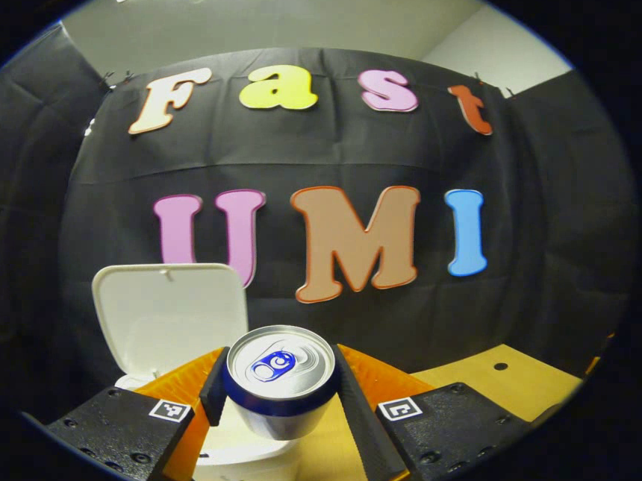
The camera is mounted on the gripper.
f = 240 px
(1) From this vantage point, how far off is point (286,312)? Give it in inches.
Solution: about 20.9in
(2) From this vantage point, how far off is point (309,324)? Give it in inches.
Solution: about 21.3in
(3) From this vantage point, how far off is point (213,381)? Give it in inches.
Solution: about 3.5in
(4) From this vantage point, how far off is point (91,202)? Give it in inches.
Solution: about 18.1in
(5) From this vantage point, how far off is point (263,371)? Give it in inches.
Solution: about 4.1in
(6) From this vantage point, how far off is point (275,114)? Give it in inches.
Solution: about 21.3in
